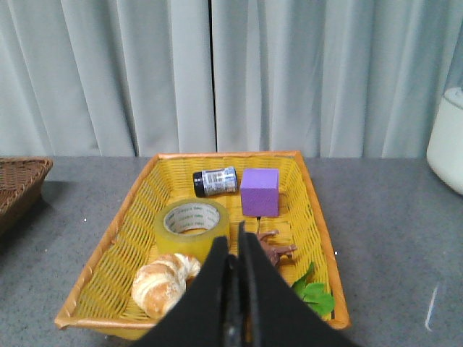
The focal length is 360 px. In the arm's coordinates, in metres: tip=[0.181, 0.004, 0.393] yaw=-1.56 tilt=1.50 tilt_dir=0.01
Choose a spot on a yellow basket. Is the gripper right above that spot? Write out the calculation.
Yellow basket: at (318, 239)
Going straight down, the gripper lands: below the image
Gap right in the image ~ 0.099 m
Gap up in the image ~ 0.291 m
Image right, in the arm's axes = (cos(yaw), sin(yaw)) = (cos(-1.56), sin(-1.56)) = (0.011, -1.000)
Image up, in the arm's axes = (-sin(yaw), cos(yaw)) = (1.000, 0.011)
Move = gap right * image right + gap up * image up = 0.099 * (0.011, -1.000) + 0.291 * (1.000, 0.011) = (0.292, -0.096) m
Target = tip + move = (0.181, 0.004) + (0.292, -0.096) = (0.473, -0.092) m
Distance to move = sqrt(0.292**2 + (-0.096)**2) = 0.307 m
Lined up (within 0.02 m)? 0.307 >= 0.02, so no
